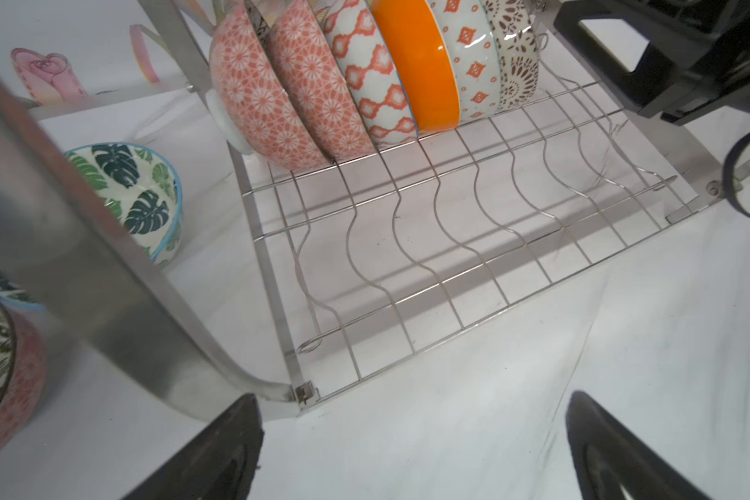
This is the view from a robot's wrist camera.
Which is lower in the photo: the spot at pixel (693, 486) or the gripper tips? The spot at pixel (693, 486).
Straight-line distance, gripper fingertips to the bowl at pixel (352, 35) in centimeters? 20.4cm.
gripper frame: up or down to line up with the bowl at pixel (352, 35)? Up.
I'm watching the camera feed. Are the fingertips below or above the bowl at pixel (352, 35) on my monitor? Below.
